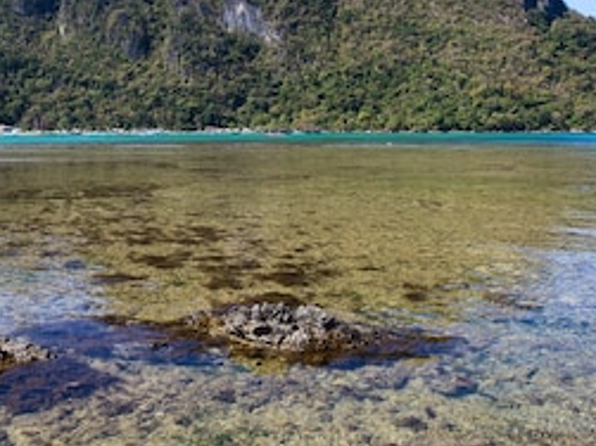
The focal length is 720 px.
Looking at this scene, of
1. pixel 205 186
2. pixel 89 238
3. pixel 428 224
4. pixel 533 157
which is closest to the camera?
pixel 89 238

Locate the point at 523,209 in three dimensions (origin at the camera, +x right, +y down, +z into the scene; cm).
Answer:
(892, -55, 2952)

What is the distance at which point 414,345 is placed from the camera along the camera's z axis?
1159cm

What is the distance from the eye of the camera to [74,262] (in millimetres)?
17607

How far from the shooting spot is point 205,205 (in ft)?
99.1

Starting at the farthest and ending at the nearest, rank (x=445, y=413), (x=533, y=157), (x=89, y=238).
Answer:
(x=533, y=157) > (x=89, y=238) > (x=445, y=413)

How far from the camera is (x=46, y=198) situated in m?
33.2

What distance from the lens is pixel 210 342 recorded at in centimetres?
1152

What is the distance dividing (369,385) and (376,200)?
76.5 ft

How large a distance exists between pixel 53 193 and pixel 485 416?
30505 mm

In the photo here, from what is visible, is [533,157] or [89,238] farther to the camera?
[533,157]

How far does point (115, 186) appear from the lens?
3922 centimetres

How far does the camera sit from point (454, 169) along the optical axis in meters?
55.0

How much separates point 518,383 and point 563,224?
16.4 meters

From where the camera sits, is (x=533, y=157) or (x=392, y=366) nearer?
(x=392, y=366)

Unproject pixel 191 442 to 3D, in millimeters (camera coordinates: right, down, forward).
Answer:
(-1219, 2459, 8111)

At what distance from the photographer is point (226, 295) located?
48.1 ft

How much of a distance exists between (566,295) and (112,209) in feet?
61.2

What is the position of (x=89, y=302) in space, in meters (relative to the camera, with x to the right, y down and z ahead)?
(-4.10, 1.55, 13.83)

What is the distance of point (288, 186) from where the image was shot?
130ft

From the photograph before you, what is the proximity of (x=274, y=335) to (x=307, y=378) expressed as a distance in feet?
4.66

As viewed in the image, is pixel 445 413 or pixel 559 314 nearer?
pixel 445 413

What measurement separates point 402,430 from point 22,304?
8.31m
